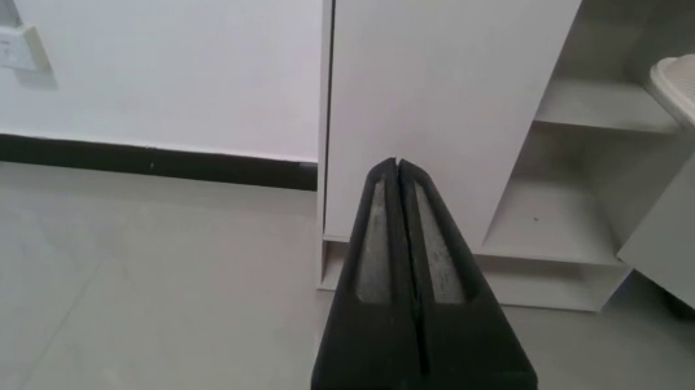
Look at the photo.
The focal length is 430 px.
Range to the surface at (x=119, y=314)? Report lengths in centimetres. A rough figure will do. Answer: 60 centimetres
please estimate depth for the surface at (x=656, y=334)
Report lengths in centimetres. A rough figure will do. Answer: 64 centimetres
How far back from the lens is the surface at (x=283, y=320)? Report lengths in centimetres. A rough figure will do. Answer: 61 centimetres
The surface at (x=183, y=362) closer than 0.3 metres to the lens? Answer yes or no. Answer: No
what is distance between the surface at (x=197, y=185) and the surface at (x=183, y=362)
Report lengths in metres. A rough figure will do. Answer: 0.33 metres
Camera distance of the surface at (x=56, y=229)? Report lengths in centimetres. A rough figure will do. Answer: 69 centimetres
